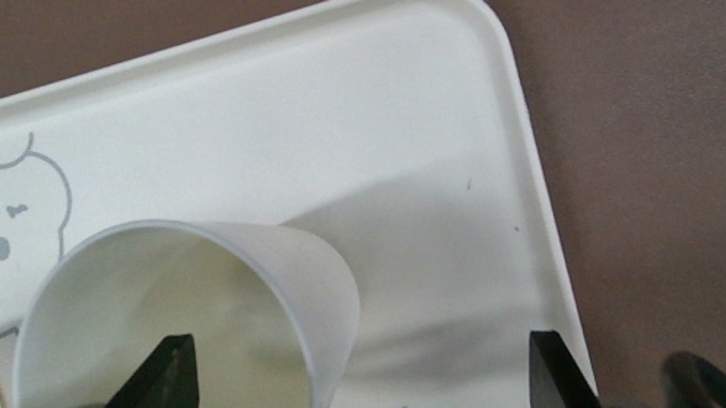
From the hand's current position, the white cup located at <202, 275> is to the left.
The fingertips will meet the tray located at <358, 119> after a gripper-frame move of zero centimetres to the left, six centimetres up and five centimetres forward.
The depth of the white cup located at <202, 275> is twenty centimetres.
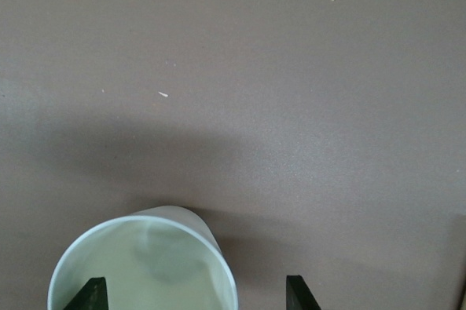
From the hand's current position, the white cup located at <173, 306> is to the left.
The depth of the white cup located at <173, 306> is nineteen centimetres.
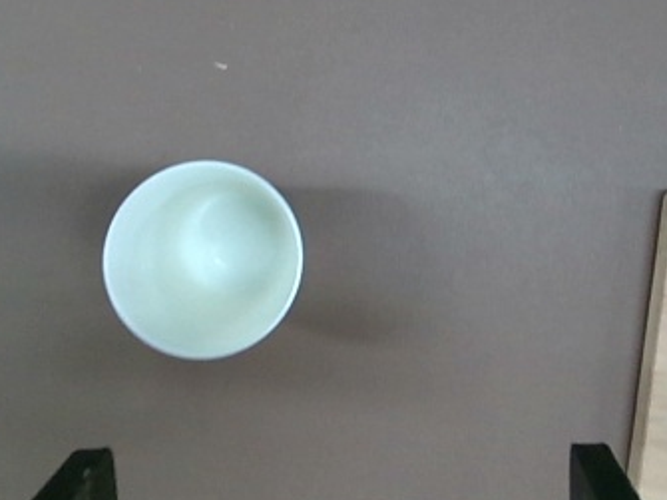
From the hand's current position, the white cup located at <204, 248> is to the left.
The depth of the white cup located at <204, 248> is thirty-six centimetres.
